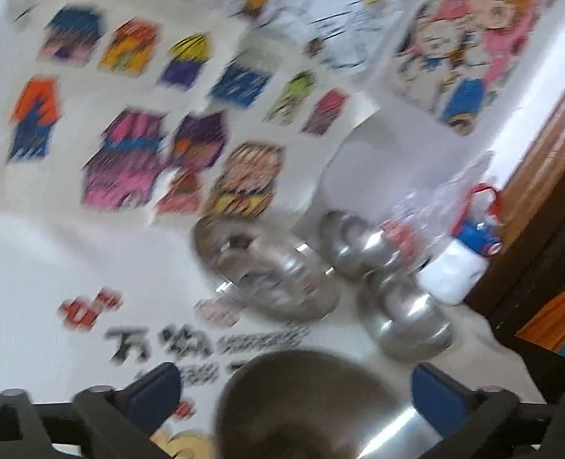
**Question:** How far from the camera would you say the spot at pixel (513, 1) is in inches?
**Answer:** I'd estimate 18.2 in.

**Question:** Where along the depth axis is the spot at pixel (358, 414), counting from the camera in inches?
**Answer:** Somewhere near 10.0 in.

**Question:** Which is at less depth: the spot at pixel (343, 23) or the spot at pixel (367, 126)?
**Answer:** The spot at pixel (343, 23), by the look of it.

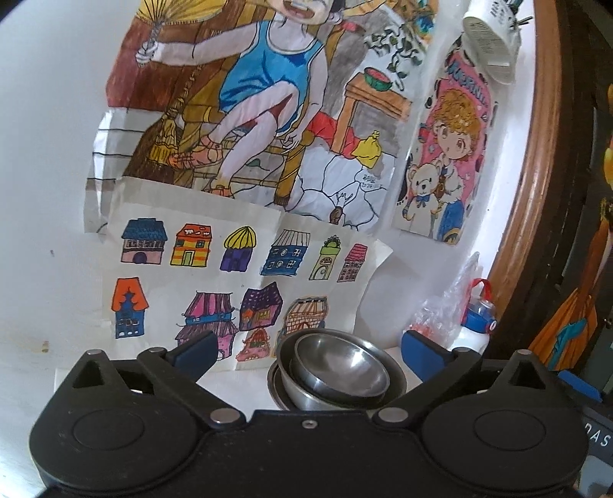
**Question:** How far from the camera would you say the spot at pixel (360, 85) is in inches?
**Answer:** I'd estimate 12.3 in.

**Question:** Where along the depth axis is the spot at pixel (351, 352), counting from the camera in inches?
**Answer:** Somewhere near 15.1 in.

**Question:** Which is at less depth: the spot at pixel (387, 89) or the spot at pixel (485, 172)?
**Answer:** The spot at pixel (387, 89), by the look of it.

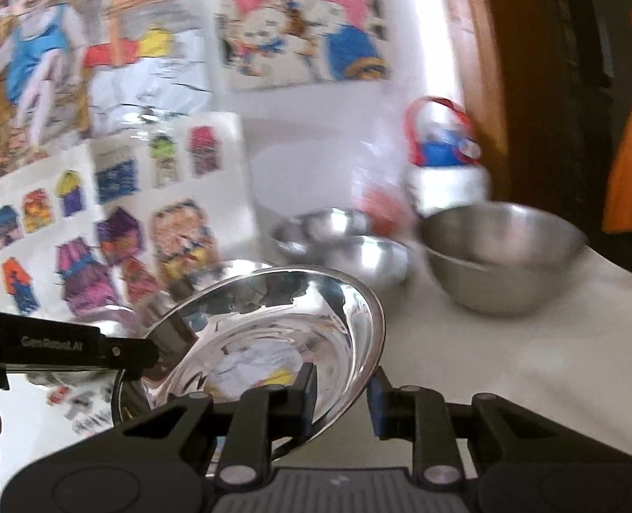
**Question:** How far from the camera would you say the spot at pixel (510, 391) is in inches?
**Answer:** I'd estimate 7.9 in.

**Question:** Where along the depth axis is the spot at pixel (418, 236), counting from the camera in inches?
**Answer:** Somewhere near 12.3 in.

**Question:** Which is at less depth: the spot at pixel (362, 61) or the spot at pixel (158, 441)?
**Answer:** The spot at pixel (158, 441), by the look of it.

